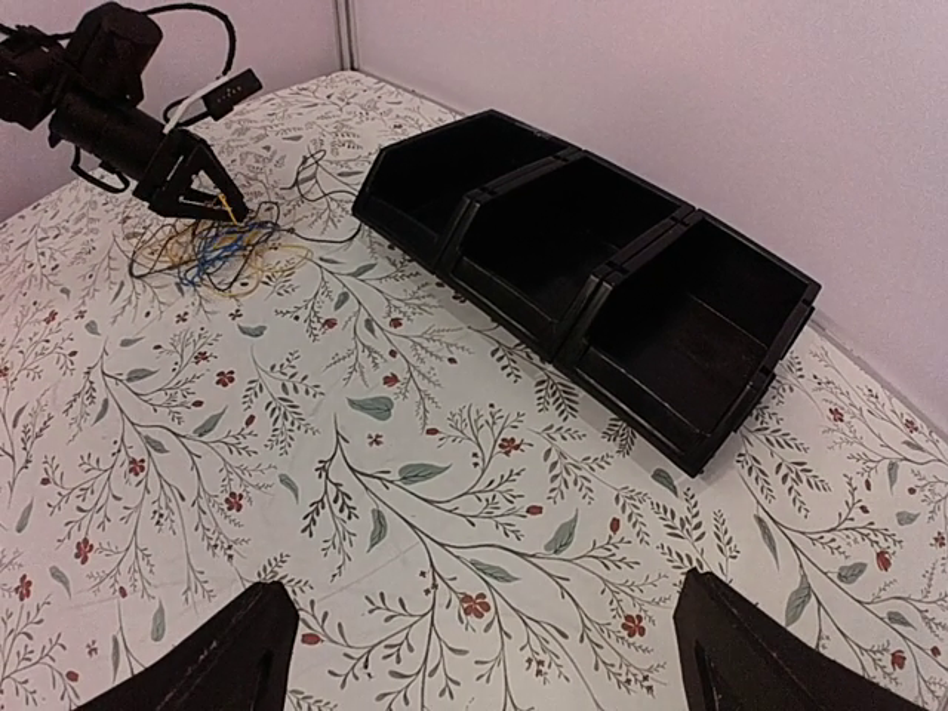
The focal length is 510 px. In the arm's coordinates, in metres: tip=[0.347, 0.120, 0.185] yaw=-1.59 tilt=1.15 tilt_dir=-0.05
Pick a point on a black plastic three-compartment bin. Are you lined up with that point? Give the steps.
Black plastic three-compartment bin: pixel (670, 314)
Where the gripper would land if lowered straight down: (467, 674)
Offset right in the picture ≈ 0.172 m
Offset up in the picture ≈ 0.261 m
Picture right, in the arm's axes = (cos(yaw), sin(yaw)) = (cos(-1.59), sin(-1.59)) = (-0.019, -1.000)
Picture up, in the arm's axes = (-sin(yaw), cos(yaw)) = (1.000, -0.019)
Move = offset right · picture right + offset up · picture up = 0.172 · (-0.019, -1.000) + 0.261 · (1.000, -0.019) = (0.258, -0.177) m
Target = tip + move = (0.347, 0.120) + (0.258, -0.177) = (0.605, -0.057) m
Length of the move = √(0.258² + (-0.177)²) = 0.313 m
Lined up (within 0.02 m)? 0.313 ≥ 0.02, so no
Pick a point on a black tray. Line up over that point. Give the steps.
Black tray: pixel (538, 237)
Where the gripper would land if lowered straight down: (467, 674)
Offset right in the picture ≈ 0.067 m
Offset up in the picture ≈ 0.349 m
Picture right, in the arm's axes = (cos(yaw), sin(yaw)) = (cos(-1.59), sin(-1.59)) = (-0.019, -1.000)
Picture up, in the arm's axes = (-sin(yaw), cos(yaw)) = (1.000, -0.019)
Move = offset right · picture right + offset up · picture up = 0.067 · (-0.019, -1.000) + 0.349 · (1.000, -0.019) = (0.348, -0.074) m
Target = tip + move = (0.347, 0.120) + (0.348, -0.074) = (0.695, 0.046) m
Length of the move = √(0.348² + (-0.074)²) = 0.356 m
Lined up before moving (within 0.02 m)? 0.356 ≥ 0.02, so no
